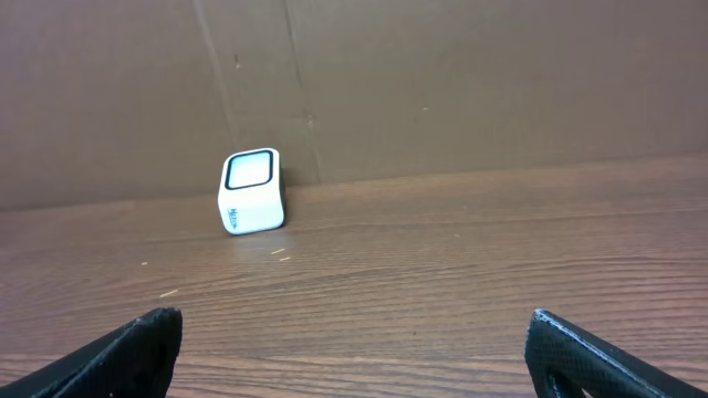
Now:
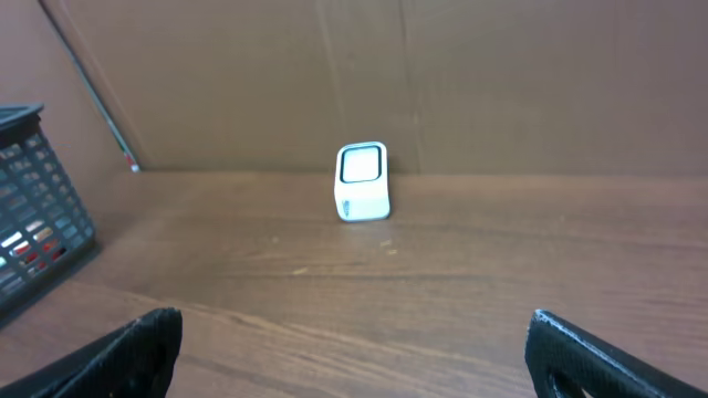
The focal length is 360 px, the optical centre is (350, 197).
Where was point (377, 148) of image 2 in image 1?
[269, 153]
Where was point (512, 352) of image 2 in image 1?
[422, 342]
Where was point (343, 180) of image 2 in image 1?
[229, 187]
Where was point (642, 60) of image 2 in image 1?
[512, 51]
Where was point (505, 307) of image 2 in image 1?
[412, 297]
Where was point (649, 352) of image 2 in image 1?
[565, 316]
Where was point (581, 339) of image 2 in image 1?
on the gripper
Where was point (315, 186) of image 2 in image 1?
[201, 206]
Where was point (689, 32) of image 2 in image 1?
[544, 24]
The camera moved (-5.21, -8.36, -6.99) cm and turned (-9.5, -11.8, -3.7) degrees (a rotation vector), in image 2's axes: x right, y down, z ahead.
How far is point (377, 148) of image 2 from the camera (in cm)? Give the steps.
Same point in image 1: (269, 153)
Lens distortion: small
With the camera's turn undone = (269, 153) rotated by (9.5, 11.8, 3.7) degrees = (348, 89)
Parallax in y = 89 − 148 = -59 px
Pixels from centre = 89 − 197 = -108 px
Depth = (focal length × move down − pixels from centre × move ahead) / parallax = (360 × (-8.36) − (-108) × (-6.99)) / (-59) = (-3009.6 − 754.92) / (-59) = -3764.52 / (-59) = 63.8 cm
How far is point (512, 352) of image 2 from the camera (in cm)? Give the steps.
Same point in image 1: (422, 342)
Lens distortion: small
With the camera's turn undone = (422, 342) rotated by (9.5, 11.8, 3.7) degrees = (489, 289)
Parallax in y = 289 − 352 = -63 px
Pixels from centre = 289 − 197 = 92 px
Depth = (focal length × move down − pixels from centre × move ahead) / parallax = (360 × (-8.36) − 92 × (-6.99)) / (-63) = (-3009.6 − (-643.08)) / (-63) = -2366.52 / (-63) = 37.6 cm
